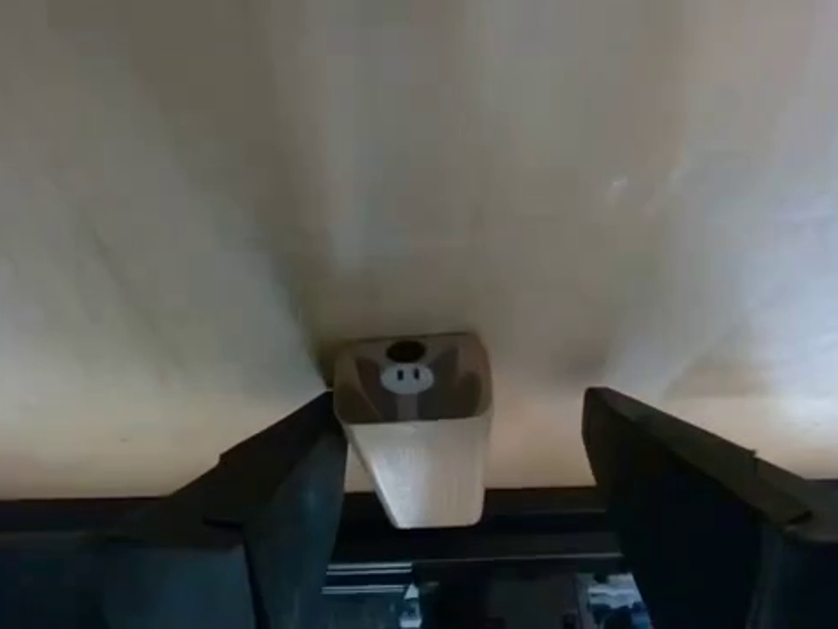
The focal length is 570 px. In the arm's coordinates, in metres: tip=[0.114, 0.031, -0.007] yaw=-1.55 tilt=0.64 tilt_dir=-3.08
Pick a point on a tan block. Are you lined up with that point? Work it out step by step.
Tan block: pixel (414, 428)
Where the gripper would land if lowered straight down: (468, 413)
Offset right in the image ≈ -0.011 m
Offset up in the image ≈ 0.013 m, after correcting for the viewing angle (in raw pixels, the point is below the landing spot)
Image right, in the arm's axes = (cos(yaw), sin(yaw)) = (cos(-1.55), sin(-1.55)) = (0.021, -1.000)
Image up, in the arm's axes = (-sin(yaw), cos(yaw)) = (1.000, 0.021)
Move = offset right × image right + offset up × image up = -0.011 × (0.021, -1.000) + 0.013 × (1.000, 0.021) = (0.013, 0.011) m
Goal = tip + move = (0.114, 0.031) + (0.013, 0.011) = (0.127, 0.042) m
Length of the move = √(0.013² + 0.011²) = 0.017 m
Lined up (within 0.02 m)? 0.017 < 0.02, so yes
